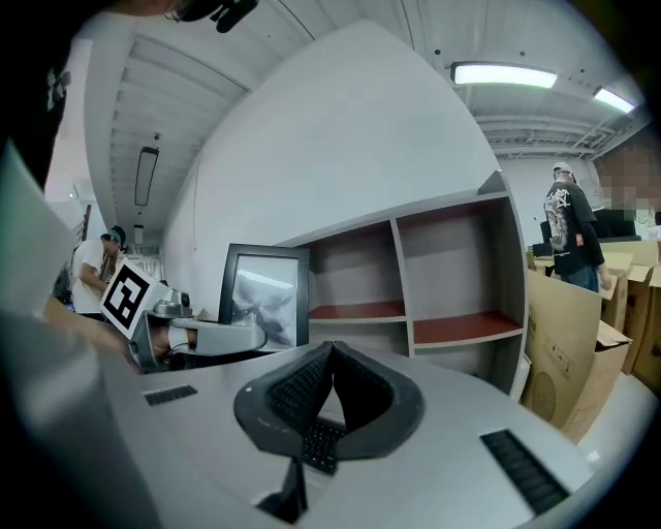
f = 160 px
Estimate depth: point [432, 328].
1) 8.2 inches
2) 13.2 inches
2
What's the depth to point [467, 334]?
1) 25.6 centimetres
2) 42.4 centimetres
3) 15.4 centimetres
1
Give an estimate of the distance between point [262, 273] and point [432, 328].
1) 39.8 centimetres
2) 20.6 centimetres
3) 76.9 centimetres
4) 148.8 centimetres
1
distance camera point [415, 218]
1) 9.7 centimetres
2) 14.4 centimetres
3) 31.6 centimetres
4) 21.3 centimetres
3
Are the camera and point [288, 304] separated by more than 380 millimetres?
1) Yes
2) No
2
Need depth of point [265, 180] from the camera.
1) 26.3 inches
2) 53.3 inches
1
